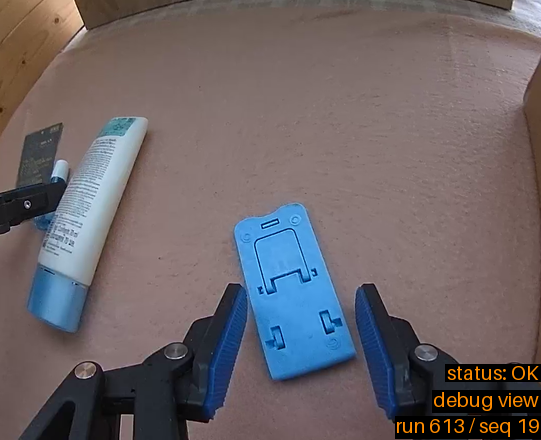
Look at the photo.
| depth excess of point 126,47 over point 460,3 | 7.6 centimetres |
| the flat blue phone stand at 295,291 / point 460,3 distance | 29.9 centimetres |
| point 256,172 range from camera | 16.9 centimetres |
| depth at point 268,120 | 18.3 centimetres |
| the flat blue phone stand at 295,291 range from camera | 13.3 centimetres |
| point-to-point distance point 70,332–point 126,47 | 28.7 centimetres |
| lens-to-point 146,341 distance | 14.5 centimetres |
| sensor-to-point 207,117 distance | 19.6 centimetres |
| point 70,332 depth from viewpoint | 15.7 centimetres |
